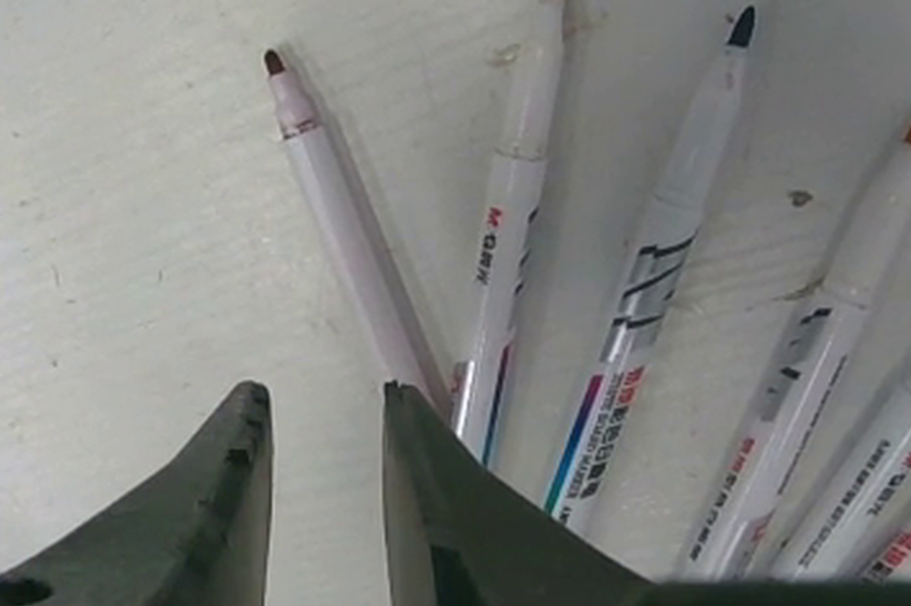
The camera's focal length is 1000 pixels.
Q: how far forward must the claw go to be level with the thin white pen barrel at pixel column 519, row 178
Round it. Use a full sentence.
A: Along where the gripper points, the separation between its tips and the thin white pen barrel at pixel column 519, row 178 is 0.05 metres.
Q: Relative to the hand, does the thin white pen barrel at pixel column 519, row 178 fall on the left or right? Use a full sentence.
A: Relative to the end effector, the thin white pen barrel at pixel column 519, row 178 falls on the right.
